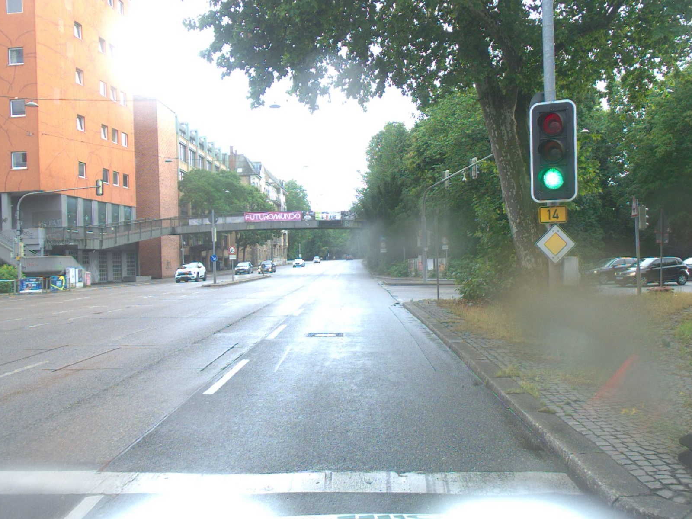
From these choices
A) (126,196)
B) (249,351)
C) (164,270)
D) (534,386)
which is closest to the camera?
(534,386)

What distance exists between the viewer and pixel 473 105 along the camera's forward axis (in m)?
22.7

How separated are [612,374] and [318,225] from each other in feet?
219

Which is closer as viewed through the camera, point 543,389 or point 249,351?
point 543,389

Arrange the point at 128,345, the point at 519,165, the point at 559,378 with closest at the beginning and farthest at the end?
1. the point at 559,378
2. the point at 128,345
3. the point at 519,165

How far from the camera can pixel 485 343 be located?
1163 cm

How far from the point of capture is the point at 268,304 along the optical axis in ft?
83.9

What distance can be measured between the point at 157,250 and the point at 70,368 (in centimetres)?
6963

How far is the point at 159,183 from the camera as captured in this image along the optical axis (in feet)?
256

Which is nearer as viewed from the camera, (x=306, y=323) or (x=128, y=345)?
(x=128, y=345)

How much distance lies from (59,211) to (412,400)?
2235 inches

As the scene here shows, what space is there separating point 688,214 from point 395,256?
2467 cm

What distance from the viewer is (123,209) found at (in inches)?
2746

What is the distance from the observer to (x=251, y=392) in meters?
8.16

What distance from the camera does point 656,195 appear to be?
59540mm

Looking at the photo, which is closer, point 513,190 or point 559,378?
point 559,378

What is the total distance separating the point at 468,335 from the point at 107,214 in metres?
59.4

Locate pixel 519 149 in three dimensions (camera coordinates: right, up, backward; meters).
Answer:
(5.63, 3.40, -22.54)

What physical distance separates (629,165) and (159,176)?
4933 centimetres

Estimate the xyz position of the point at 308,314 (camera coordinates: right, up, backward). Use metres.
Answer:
(-1.07, -1.49, -20.05)

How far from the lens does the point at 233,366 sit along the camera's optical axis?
10344 mm

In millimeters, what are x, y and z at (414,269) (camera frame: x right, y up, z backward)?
(5552, -794, -56265)

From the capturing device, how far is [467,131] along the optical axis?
51.7m
